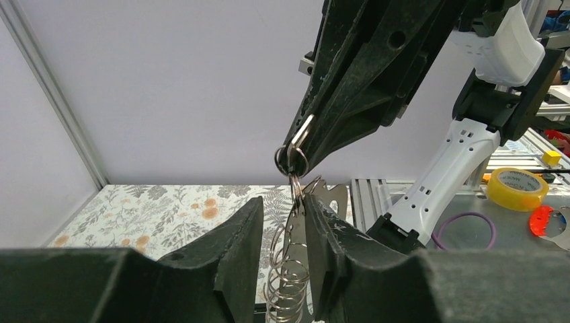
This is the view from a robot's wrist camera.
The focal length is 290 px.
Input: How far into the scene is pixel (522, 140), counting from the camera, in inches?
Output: Approx. 34.3 in
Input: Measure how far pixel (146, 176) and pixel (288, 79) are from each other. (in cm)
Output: Approx. 51.1 cm
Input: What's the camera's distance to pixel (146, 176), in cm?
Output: Approx. 84.1 cm
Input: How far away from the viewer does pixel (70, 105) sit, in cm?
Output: Approx. 73.1 cm
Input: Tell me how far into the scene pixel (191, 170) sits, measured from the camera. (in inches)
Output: Approx. 32.0 in
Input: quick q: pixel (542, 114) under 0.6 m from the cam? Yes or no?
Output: No
